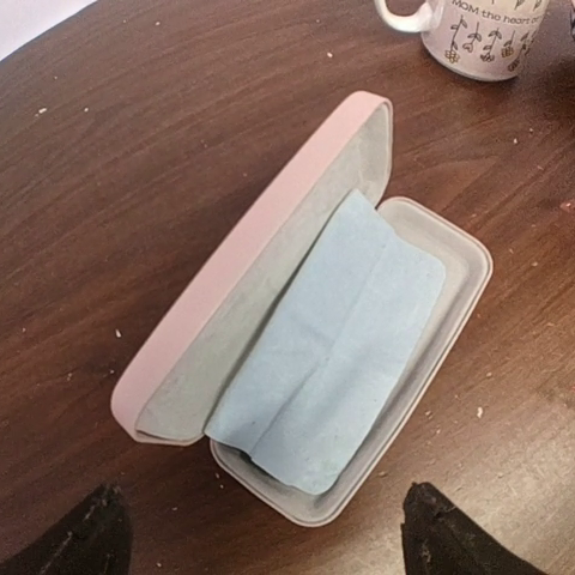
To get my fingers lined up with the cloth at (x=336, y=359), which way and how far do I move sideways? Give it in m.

0.032 m right.

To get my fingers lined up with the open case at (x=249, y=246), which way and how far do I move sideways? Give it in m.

0.006 m left.

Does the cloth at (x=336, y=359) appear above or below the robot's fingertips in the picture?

Above.

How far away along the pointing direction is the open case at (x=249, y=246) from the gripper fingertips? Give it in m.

About 0.061 m.

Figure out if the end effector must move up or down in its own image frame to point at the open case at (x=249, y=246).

Up.

